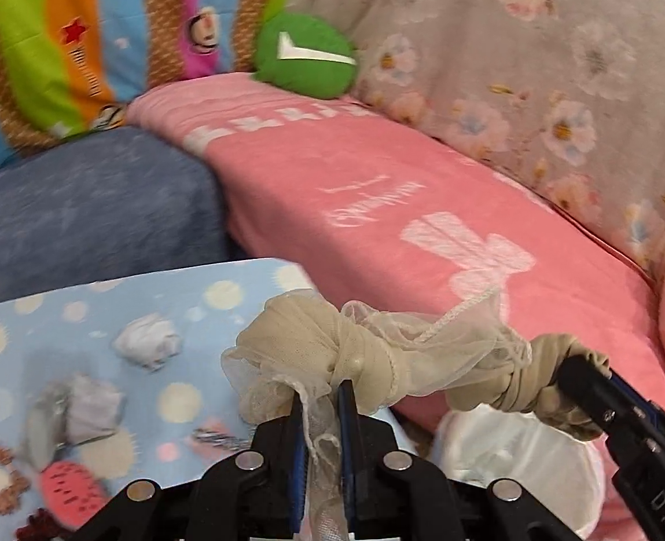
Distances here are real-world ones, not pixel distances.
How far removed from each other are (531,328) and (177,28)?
1055 mm

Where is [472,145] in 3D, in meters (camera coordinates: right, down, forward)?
(0.428, -0.388, 0.988)

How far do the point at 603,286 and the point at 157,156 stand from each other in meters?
1.055

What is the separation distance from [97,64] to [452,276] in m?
0.909

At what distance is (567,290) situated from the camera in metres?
0.593

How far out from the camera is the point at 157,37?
697mm

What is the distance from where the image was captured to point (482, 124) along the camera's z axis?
92.8 centimetres

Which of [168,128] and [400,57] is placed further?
[400,57]

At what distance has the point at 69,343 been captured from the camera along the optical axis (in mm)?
324

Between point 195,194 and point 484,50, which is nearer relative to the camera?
point 195,194

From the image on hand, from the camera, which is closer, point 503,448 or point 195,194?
point 503,448

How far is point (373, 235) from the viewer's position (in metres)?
0.543

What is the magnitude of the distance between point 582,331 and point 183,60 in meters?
1.154

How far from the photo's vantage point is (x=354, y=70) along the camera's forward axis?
109.8 cm

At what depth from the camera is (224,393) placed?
13.44 inches

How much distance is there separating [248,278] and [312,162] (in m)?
0.315

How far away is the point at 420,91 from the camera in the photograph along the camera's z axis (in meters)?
1.003

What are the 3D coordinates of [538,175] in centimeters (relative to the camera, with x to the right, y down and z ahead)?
(59.7, -28.7, 88.7)

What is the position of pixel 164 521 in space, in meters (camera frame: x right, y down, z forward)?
(-0.037, 0.054, 0.057)

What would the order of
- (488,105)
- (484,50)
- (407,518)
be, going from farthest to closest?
(488,105) > (484,50) > (407,518)

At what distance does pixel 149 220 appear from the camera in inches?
24.13

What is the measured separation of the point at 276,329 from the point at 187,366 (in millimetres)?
285

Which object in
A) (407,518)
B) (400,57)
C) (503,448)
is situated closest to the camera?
(407,518)
